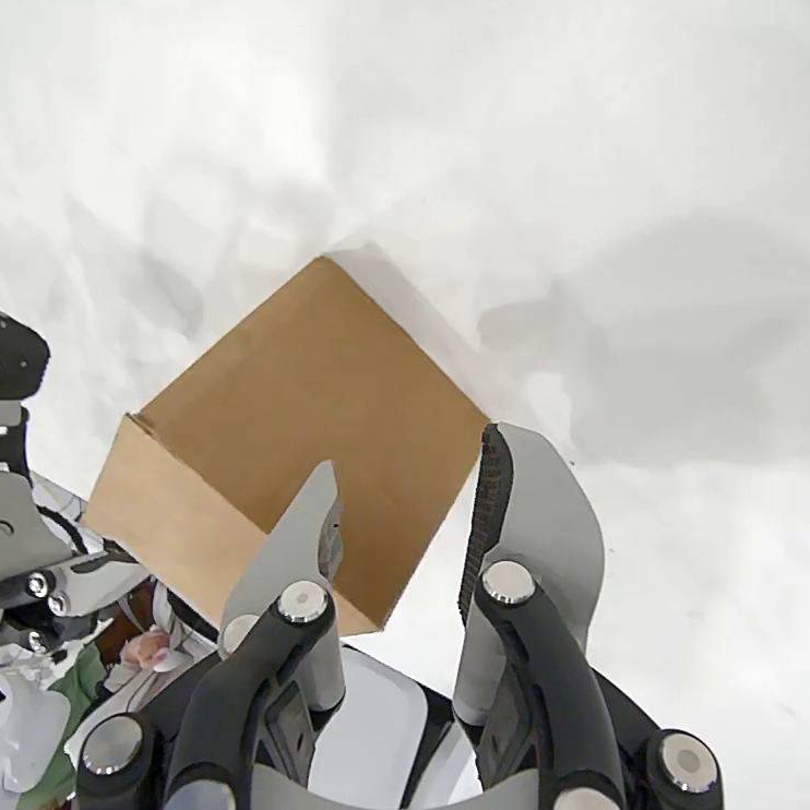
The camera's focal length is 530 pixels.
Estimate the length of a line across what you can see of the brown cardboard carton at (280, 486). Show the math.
Real size ~ 10.8 cm
Edge pixels: (192, 603), (400, 329)
Size in pixels = sqrt((400 - 192)**2 + (603 - 329)**2) = 344 px
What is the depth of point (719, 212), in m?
0.100
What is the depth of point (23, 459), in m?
0.241
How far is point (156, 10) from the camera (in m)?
0.128
